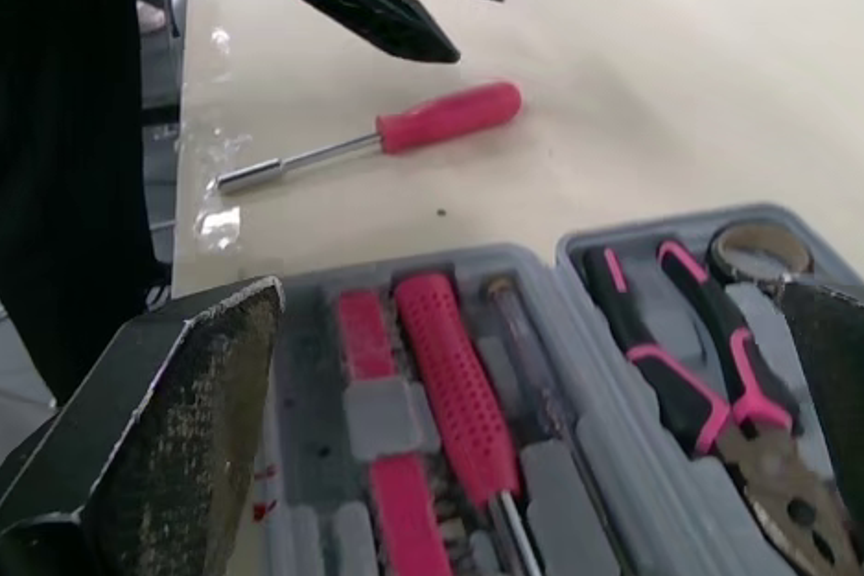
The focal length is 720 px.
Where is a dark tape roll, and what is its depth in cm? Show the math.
Position in the image: (741, 254)
Edge pixels: (708, 252), (811, 252)
Apparent size = 811 - 708 = 103 px
Actual size ≈ 4.6 cm
Depth = focal length · actual size / apparent size = 720 · 4.6 / 103 = 32.2 cm
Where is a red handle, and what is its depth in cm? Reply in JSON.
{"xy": [474, 109], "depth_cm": 39.7}
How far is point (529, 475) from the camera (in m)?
0.223
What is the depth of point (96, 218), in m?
0.816
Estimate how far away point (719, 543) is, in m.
0.209
